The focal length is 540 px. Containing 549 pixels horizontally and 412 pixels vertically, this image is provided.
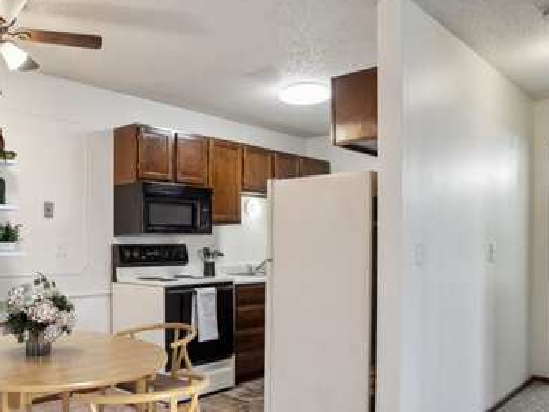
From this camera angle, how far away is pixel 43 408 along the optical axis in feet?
11.7

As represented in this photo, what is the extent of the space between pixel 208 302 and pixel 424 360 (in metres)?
1.82

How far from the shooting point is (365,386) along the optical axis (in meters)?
2.90

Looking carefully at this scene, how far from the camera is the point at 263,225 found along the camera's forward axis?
231 inches

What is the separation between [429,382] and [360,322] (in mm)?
563

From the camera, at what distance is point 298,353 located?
3199 millimetres

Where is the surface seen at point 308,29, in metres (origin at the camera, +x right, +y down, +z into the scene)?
(0.18, -1.02, 3.26)

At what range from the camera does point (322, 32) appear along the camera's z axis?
131 inches

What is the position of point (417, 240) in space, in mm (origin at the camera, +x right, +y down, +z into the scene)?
(741, 189, 2971)

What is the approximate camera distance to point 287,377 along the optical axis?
323 centimetres

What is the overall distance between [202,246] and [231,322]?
3.19ft

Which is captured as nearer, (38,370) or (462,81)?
(38,370)

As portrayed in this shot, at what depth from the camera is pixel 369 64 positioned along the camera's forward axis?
392cm

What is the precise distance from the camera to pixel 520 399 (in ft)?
14.4

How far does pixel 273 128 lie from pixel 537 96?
243cm

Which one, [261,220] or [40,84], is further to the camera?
[261,220]

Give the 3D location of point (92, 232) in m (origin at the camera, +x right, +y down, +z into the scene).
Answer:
(-1.47, 0.21, 4.17)

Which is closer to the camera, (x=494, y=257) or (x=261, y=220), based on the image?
(x=494, y=257)

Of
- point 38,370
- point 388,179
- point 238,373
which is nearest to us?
point 38,370

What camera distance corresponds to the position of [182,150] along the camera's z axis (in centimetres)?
459

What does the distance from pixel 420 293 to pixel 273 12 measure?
67.3 inches

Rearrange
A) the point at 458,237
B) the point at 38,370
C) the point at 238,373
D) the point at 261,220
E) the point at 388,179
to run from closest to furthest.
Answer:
the point at 38,370 < the point at 388,179 < the point at 458,237 < the point at 238,373 < the point at 261,220

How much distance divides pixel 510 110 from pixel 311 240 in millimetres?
2226
